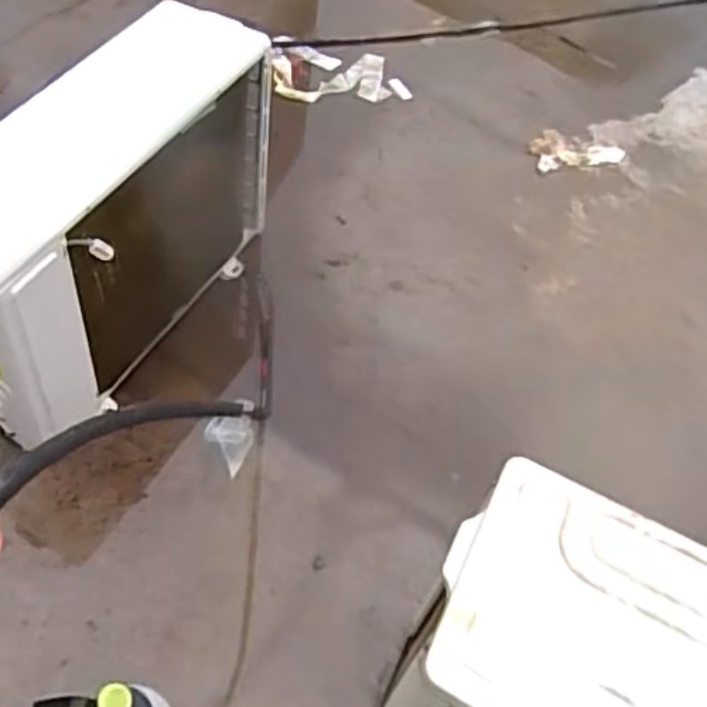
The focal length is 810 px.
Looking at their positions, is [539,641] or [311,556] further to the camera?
[311,556]

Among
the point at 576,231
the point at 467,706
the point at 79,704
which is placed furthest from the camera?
the point at 576,231

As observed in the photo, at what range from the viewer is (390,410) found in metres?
1.759

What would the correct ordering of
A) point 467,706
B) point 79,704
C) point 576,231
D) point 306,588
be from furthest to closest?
point 576,231 > point 306,588 > point 79,704 > point 467,706

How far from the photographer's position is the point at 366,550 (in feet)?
5.092

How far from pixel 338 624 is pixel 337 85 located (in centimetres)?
155.7

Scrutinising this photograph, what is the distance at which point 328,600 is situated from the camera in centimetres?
148.8

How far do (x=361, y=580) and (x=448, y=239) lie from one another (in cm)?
86.1

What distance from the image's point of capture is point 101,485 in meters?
1.539

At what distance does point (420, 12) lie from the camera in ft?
8.578

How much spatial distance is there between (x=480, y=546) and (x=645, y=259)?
51.28 inches

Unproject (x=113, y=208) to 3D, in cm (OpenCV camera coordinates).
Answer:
(-41.6, -25.0, 133.6)

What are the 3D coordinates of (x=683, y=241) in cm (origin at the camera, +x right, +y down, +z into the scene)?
(78.6, -29.2, 217.1)

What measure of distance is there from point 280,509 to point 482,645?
0.700m

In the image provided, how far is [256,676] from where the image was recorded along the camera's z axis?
1.404 metres

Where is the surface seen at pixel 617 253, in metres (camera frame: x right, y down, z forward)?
(0.603, -0.250, 2.066)

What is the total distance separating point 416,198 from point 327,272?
0.338m

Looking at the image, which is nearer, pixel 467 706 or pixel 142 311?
pixel 467 706

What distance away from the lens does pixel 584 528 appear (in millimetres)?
998

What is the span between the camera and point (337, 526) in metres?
1.573

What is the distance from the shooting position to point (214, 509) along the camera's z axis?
5.011 ft

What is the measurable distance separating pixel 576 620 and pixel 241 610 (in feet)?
2.224

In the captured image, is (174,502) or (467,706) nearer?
(467,706)
